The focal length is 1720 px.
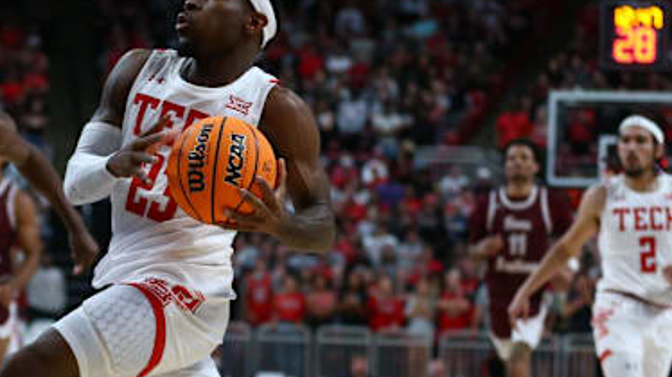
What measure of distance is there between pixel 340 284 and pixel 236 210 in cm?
1542

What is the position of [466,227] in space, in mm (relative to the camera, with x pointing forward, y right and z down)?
(21411, 1607, 477)

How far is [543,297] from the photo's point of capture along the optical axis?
1327cm

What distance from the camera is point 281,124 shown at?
5.54 meters

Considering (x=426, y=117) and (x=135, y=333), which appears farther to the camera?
(x=426, y=117)

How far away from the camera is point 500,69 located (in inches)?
1093

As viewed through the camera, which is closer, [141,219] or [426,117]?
[141,219]

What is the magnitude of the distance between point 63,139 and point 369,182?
22.7 feet

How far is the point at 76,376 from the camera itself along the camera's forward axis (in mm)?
5171

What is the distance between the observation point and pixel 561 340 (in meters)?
18.5

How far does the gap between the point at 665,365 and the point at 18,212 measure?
4563 mm

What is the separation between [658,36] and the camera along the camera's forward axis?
57.0 ft

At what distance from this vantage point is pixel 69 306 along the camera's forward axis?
21.8 meters

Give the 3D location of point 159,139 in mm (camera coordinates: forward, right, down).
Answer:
(5065, -524, -146)

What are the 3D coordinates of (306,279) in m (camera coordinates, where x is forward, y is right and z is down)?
(20.12, -0.35, 1.06)

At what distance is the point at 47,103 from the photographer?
1116 inches

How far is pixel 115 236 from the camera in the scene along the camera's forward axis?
555cm

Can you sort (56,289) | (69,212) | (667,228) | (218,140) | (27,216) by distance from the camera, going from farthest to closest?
(56,289)
(27,216)
(667,228)
(69,212)
(218,140)

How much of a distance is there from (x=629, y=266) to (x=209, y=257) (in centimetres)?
458

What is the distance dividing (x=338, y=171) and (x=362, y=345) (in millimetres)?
4595

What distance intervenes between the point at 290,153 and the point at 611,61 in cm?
1218

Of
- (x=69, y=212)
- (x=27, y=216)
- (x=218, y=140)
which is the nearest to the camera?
(x=218, y=140)

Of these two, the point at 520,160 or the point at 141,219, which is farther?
the point at 520,160
